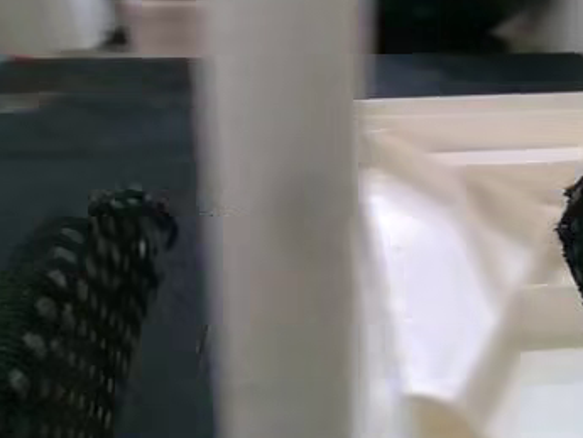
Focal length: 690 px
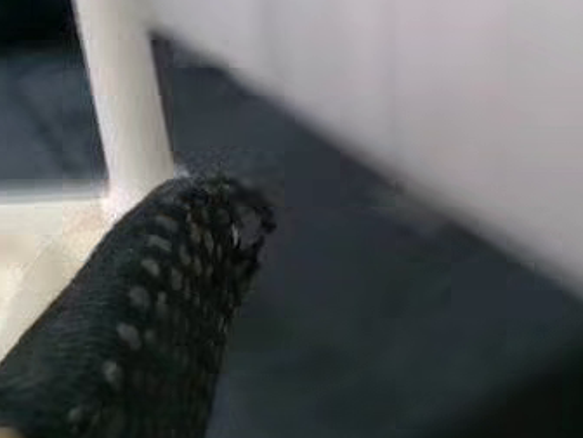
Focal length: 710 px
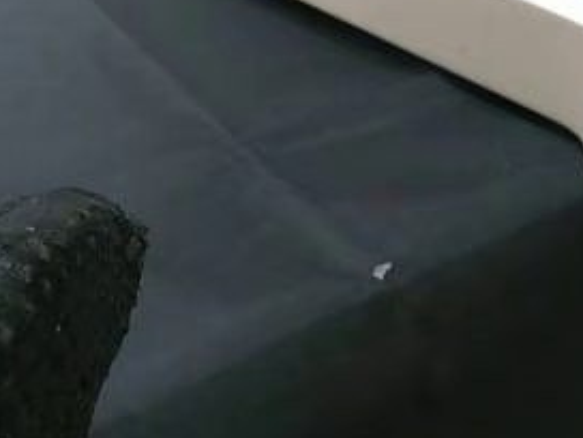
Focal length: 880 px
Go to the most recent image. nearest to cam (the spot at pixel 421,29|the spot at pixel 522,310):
The spot at pixel 522,310.
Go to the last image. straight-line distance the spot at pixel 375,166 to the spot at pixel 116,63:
3.8 inches.
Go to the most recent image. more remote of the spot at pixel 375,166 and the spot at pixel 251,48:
The spot at pixel 251,48.
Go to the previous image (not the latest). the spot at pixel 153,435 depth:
2.8 inches.
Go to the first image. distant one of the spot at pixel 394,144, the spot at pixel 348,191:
The spot at pixel 394,144.
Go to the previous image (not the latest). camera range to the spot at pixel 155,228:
3.1 inches.
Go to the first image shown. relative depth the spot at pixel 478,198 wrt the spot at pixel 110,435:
16.8 inches.
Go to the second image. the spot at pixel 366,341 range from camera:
12.5 inches.
